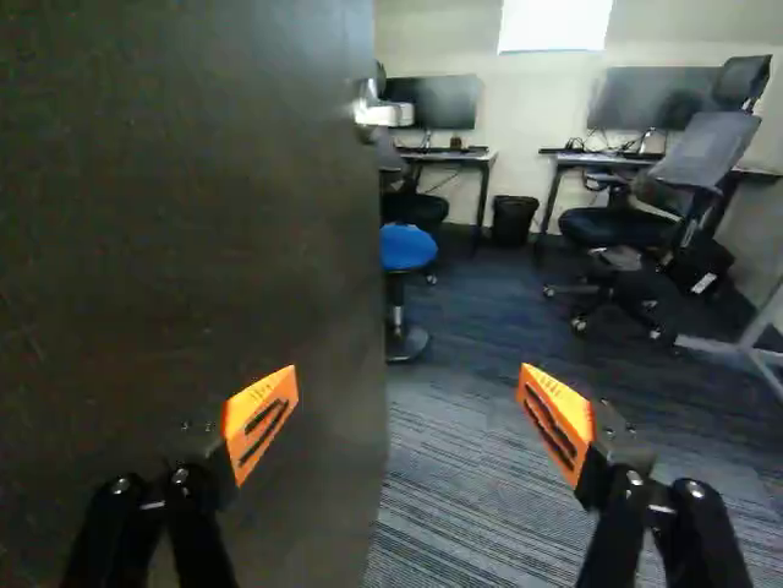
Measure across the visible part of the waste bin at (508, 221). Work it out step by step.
Actual size: about 33.1 cm
Opposite edges: (492, 221), (531, 223)
Apparent size = sqrt((531 - 492)^2 + (223 - 221)^2) = 39 px
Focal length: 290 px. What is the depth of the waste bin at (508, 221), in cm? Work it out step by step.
Distance = focal length * actual size / apparent size = 290 * 33.1 / 39 = 246.1 cm
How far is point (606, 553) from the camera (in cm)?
7.9
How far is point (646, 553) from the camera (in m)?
0.754
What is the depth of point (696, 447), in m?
1.001
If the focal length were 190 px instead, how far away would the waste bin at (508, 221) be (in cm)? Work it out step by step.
Distance = focal length * actual size / apparent size = 190 * 33.1 / 39 = 161.3 cm
